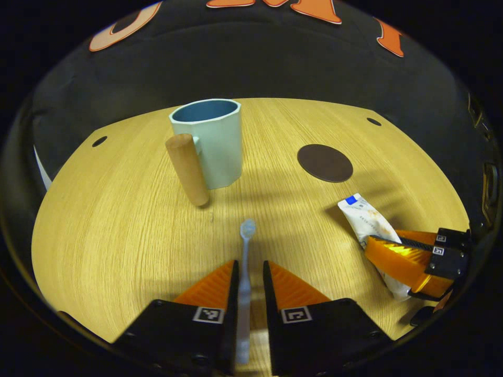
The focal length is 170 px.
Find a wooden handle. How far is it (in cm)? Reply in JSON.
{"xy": [181, 148], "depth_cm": 11.9}
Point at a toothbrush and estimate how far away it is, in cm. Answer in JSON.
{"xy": [248, 226], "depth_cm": 18.0}
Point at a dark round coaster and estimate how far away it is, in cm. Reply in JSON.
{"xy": [323, 161], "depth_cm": 24.7}
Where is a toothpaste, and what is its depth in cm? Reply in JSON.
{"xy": [365, 229], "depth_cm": 15.0}
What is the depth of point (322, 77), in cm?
37.6
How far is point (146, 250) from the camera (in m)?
0.158
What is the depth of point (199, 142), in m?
0.150
